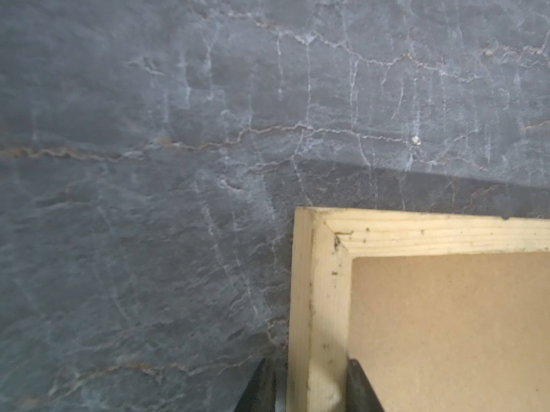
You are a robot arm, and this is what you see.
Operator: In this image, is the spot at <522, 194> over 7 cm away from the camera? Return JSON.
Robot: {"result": true}
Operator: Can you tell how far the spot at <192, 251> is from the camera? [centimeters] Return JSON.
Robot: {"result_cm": 9.2}
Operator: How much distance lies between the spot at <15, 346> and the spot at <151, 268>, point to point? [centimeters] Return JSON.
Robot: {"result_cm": 3.7}
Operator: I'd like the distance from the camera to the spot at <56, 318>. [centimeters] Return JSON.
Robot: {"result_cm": 8.3}
